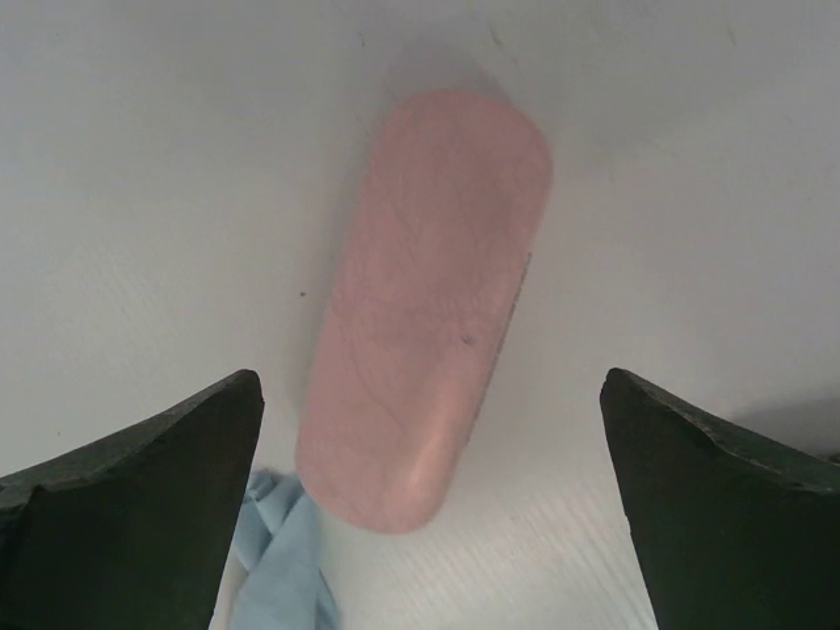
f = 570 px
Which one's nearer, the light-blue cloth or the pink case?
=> the pink case
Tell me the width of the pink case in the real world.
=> Somewhere near 6.1 centimeters.
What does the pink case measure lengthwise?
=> Probably 16.3 centimeters.
